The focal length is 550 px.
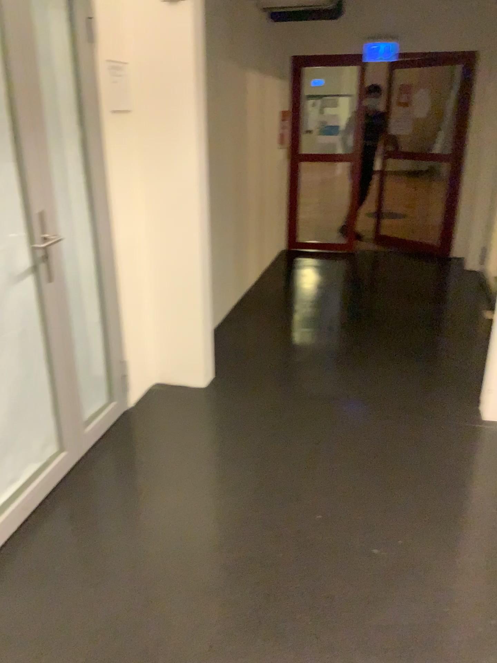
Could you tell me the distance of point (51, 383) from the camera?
2350 millimetres

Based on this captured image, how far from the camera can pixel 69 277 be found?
247cm

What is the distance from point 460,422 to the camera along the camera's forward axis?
9.29 ft

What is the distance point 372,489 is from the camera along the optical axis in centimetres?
234

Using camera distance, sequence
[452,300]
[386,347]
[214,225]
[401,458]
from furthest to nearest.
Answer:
1. [452,300]
2. [386,347]
3. [214,225]
4. [401,458]

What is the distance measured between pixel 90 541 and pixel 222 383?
135 centimetres

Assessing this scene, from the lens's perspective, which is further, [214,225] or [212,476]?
[214,225]

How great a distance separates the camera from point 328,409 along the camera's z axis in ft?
9.72

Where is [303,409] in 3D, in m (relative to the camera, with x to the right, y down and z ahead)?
(0.30, 0.46, 2.96)

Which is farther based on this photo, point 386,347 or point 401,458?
point 386,347

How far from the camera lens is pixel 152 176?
9.17 feet

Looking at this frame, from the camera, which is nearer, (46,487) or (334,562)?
(334,562)

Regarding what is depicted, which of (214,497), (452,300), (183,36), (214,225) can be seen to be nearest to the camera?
(214,497)

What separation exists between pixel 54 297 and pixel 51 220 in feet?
1.04

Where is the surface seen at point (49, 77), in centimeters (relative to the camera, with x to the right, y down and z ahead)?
(-81, -101, 227)

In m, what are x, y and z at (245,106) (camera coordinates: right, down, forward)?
(-0.01, -1.69, 4.29)

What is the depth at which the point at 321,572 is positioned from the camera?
1.91 m

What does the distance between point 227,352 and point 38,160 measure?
6.33 ft

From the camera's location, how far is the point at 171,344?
3.22 meters

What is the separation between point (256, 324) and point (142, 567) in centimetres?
244

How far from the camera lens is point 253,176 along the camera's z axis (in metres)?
4.56

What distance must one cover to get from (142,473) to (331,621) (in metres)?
1.05

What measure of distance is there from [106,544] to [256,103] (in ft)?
11.7
